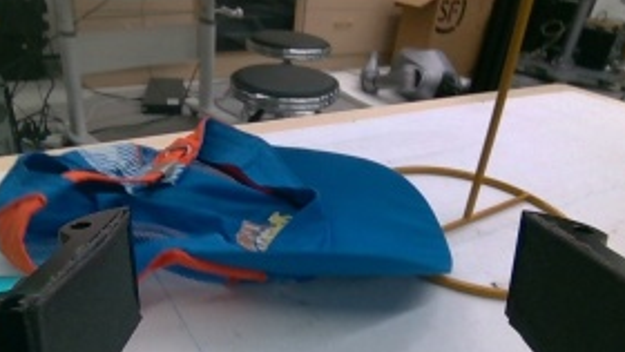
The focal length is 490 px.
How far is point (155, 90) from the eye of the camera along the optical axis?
2.296 metres

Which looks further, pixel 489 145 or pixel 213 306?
pixel 489 145

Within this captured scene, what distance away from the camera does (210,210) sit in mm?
290

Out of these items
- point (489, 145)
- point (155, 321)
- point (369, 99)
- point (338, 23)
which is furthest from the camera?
point (338, 23)

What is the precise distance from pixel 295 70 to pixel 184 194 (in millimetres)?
1255

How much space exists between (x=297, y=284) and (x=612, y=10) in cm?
418.3

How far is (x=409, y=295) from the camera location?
0.871ft

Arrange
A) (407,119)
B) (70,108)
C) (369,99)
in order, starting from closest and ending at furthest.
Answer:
1. (407,119)
2. (70,108)
3. (369,99)

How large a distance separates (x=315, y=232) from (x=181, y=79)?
2.387m

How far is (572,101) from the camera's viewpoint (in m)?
0.667

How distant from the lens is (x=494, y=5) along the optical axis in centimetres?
148.3

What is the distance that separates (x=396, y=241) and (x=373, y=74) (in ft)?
8.155

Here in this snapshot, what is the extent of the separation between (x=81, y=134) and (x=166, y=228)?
1.624 meters

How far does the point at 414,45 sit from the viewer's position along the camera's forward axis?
3051 mm

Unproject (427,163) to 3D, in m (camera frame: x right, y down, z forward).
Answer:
(0.098, -0.010, 0.429)

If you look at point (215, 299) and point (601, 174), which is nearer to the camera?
point (215, 299)

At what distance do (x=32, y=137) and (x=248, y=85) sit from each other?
961 mm

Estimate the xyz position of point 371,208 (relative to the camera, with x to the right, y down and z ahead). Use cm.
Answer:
(3.6, 2.1, 30.8)

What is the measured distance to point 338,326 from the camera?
237mm

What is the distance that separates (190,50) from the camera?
1984mm

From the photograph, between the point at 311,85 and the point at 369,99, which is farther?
the point at 369,99

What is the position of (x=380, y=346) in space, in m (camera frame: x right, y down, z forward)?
(0.032, 0.081, 0.229)

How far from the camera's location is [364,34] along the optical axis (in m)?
3.142
